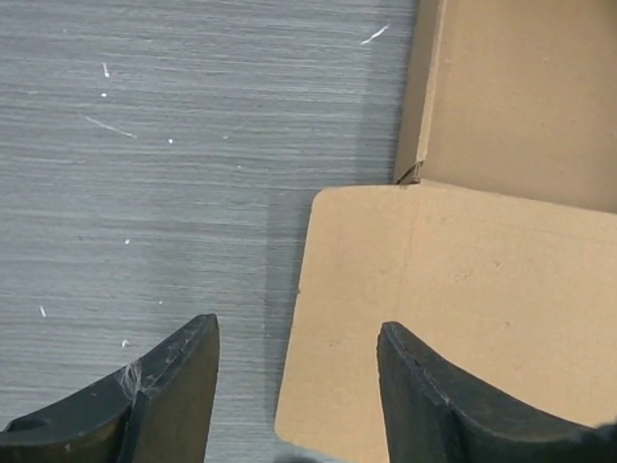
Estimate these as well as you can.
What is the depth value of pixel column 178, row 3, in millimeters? 364 mm
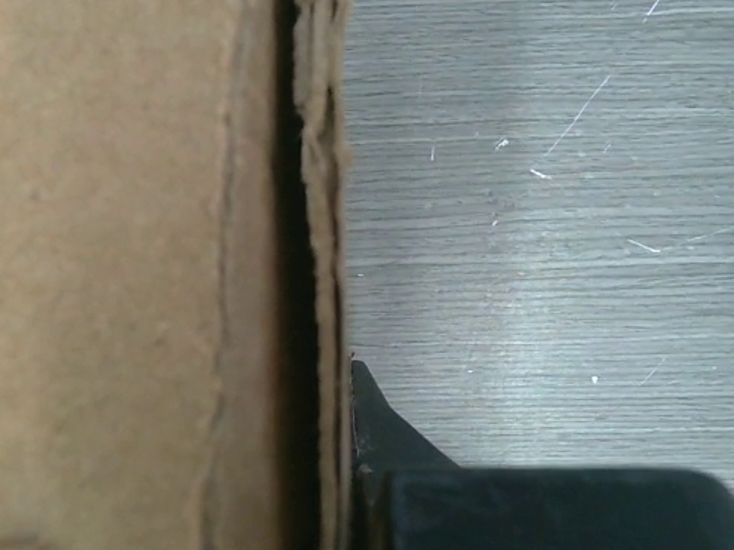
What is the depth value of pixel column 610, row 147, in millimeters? 220 mm
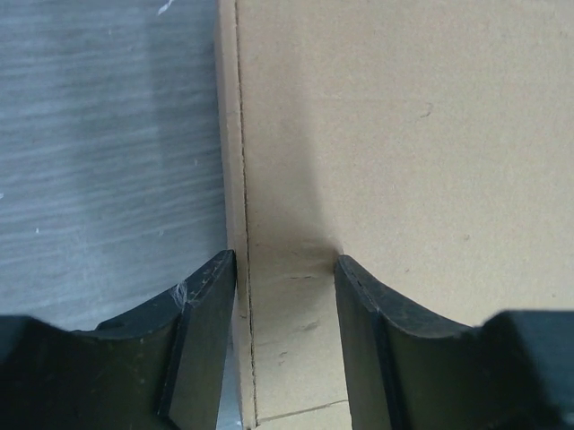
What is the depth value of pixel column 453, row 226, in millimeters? 157 mm
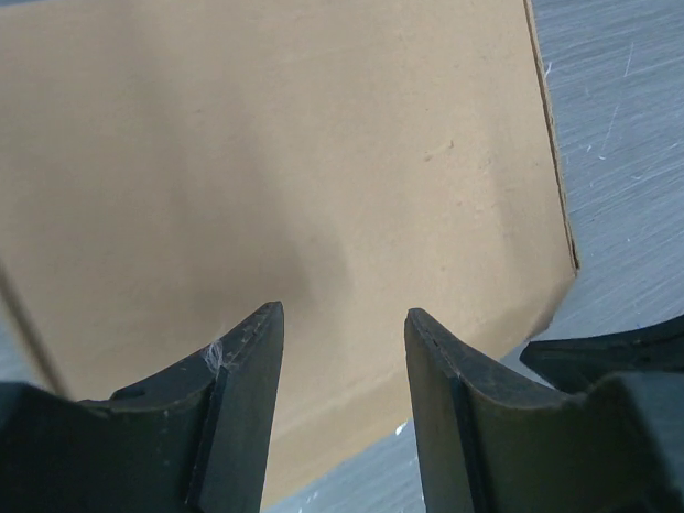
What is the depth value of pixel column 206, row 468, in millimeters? 71 mm
